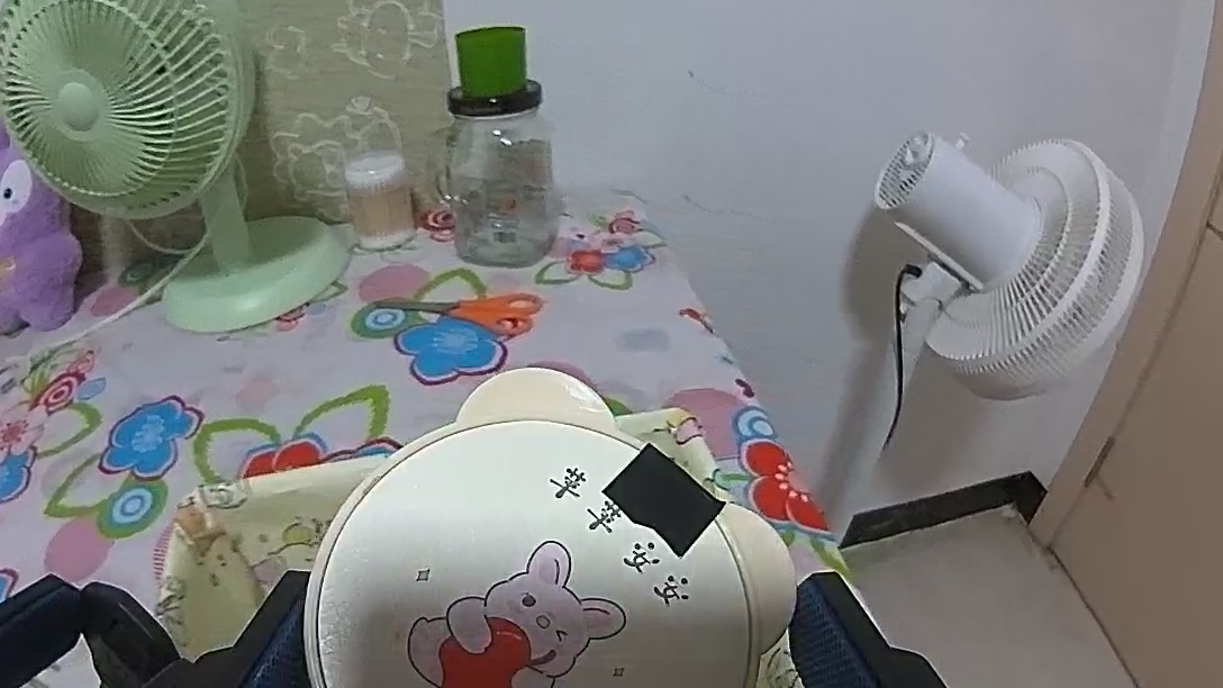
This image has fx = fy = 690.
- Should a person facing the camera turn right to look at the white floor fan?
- no
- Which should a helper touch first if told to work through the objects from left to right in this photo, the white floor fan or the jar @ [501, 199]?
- the jar
